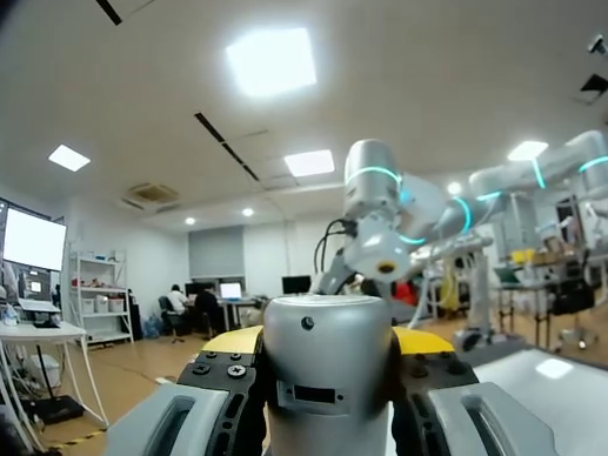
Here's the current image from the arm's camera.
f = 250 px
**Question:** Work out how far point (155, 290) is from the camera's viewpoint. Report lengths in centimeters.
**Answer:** 453.4 centimeters

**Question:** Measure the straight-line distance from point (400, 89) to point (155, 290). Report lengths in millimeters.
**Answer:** 5493 millimeters

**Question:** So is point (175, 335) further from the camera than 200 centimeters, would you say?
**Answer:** yes

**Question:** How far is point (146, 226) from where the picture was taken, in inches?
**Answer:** 182.6 inches

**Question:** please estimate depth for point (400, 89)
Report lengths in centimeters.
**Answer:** 196.0 centimeters

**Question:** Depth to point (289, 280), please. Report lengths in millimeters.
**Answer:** 4709 millimeters

